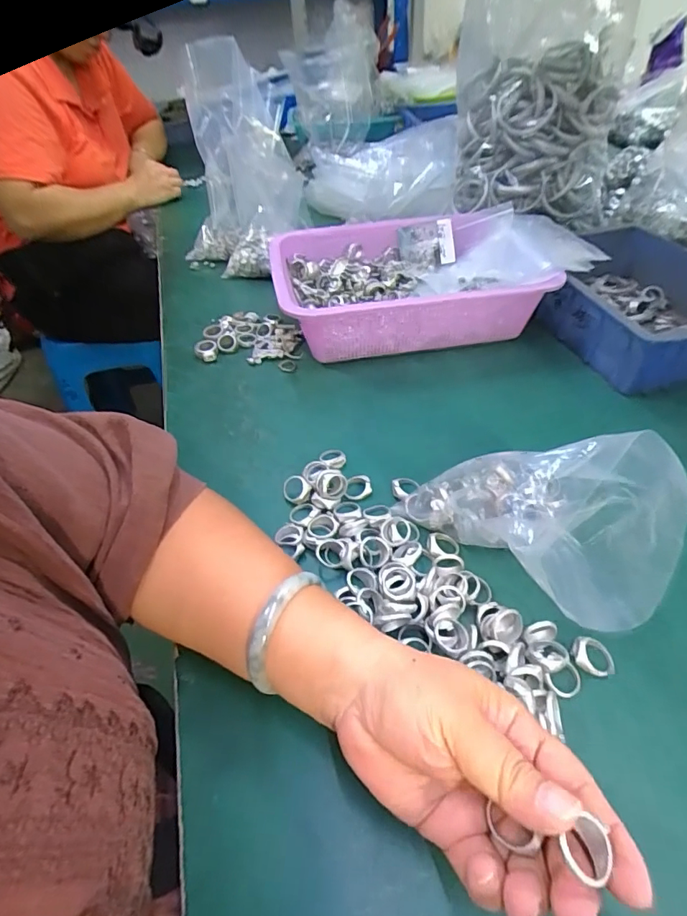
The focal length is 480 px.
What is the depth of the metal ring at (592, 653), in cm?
29.6
